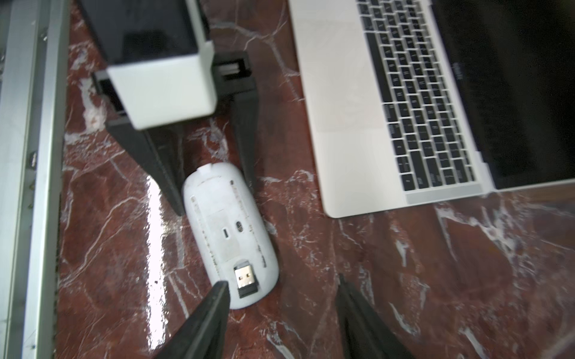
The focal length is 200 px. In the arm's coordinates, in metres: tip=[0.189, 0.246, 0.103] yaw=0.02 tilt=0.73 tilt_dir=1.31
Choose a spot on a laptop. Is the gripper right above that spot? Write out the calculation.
Laptop: pixel (440, 84)
Spot straight below the gripper: (263, 265)
Offset right in the image ~ 0.228 m
Offset up in the image ~ 0.198 m
Image right, in the arm's axes = (cos(yaw), sin(yaw)) = (cos(0.02), sin(0.02)) = (1.000, 0.020)
Image up, in the arm's axes = (-sin(yaw), cos(yaw)) = (-0.020, 1.000)
Move = offset right * image right + offset up * image up = 0.228 * (1.000, 0.020) + 0.198 * (-0.020, 1.000) = (0.224, 0.203) m
New position = tip + move = (0.189, 0.246) + (0.224, 0.203) = (0.413, 0.449) m
Length of the move = sqrt(0.224**2 + 0.203**2) = 0.302 m
Lined up (within 0.02 m)? 0.302 >= 0.02, so no
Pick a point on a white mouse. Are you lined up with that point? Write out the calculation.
White mouse: pixel (228, 228)
Spot straight below the gripper: (263, 265)
Offset right in the image ~ -0.029 m
Offset up in the image ~ 0.027 m
Image right, in the arm's axes = (cos(yaw), sin(yaw)) = (cos(0.02), sin(0.02)) = (1.000, 0.020)
Image up, in the arm's axes = (-sin(yaw), cos(yaw)) = (-0.020, 1.000)
Move = offset right * image right + offset up * image up = -0.029 * (1.000, 0.020) + 0.027 * (-0.020, 1.000) = (-0.030, 0.026) m
New position = tip + move = (0.189, 0.246) + (-0.030, 0.026) = (0.159, 0.272) m
Length of the move = sqrt((-0.030)**2 + 0.026**2) = 0.040 m
Lined up (within 0.02 m)? 0.040 >= 0.02, so no
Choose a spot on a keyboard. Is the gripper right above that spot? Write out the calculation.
Keyboard: pixel (432, 159)
Spot straight below the gripper: (263, 265)
Offset right in the image ~ 0.197 m
Offset up in the image ~ 0.101 m
Image right, in the arm's axes = (cos(yaw), sin(yaw)) = (cos(0.02), sin(0.02)) = (1.000, 0.020)
Image up, in the arm's axes = (-sin(yaw), cos(yaw)) = (-0.020, 1.000)
Move = offset right * image right + offset up * image up = 0.197 * (1.000, 0.020) + 0.101 * (-0.020, 1.000) = (0.195, 0.105) m
New position = tip + move = (0.189, 0.246) + (0.195, 0.105) = (0.384, 0.351) m
Length of the move = sqrt(0.195**2 + 0.105**2) = 0.221 m
Lined up (within 0.02 m)? 0.221 >= 0.02, so no
